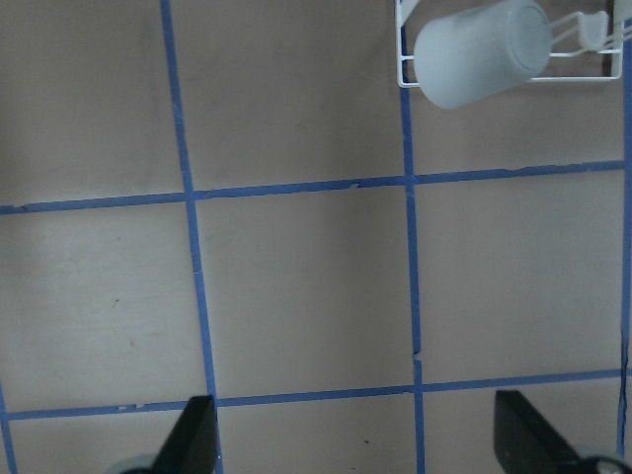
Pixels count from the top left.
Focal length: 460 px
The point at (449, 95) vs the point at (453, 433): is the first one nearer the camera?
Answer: yes
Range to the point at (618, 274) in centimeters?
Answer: ~51.3 centimetres
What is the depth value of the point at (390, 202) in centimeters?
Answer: ~49.7 centimetres
